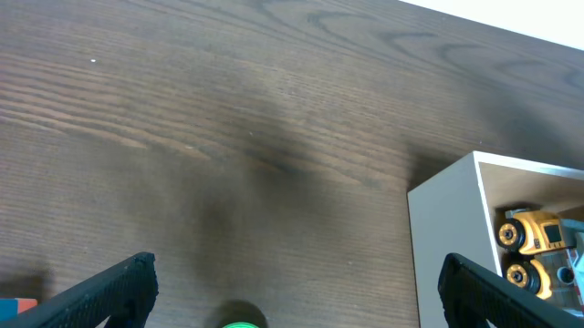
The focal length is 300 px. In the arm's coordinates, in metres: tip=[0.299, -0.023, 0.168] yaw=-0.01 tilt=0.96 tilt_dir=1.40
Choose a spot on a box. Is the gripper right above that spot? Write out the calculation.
Box: pixel (489, 182)
Going straight down, the gripper lands at: (246, 299)
Error right in the image ≈ 0.209 m
Error up in the image ≈ 0.099 m
Image right, in the arm's axes = (cos(yaw), sin(yaw)) = (cos(-0.01), sin(-0.01)) = (1.000, -0.010)
Image up, in the arm's axes = (-sin(yaw), cos(yaw)) = (0.010, 1.000)
Move = error right · image right + error up · image up = 0.209 · (1.000, -0.010) + 0.099 · (0.010, 1.000) = (0.210, 0.097) m
New position = tip + move = (0.299, -0.023) + (0.210, 0.097) = (0.509, 0.074) m
Distance to move = √(0.210² + 0.097²) = 0.231 m
Lined up (within 0.02 m)? 0.231 ≥ 0.02, so no
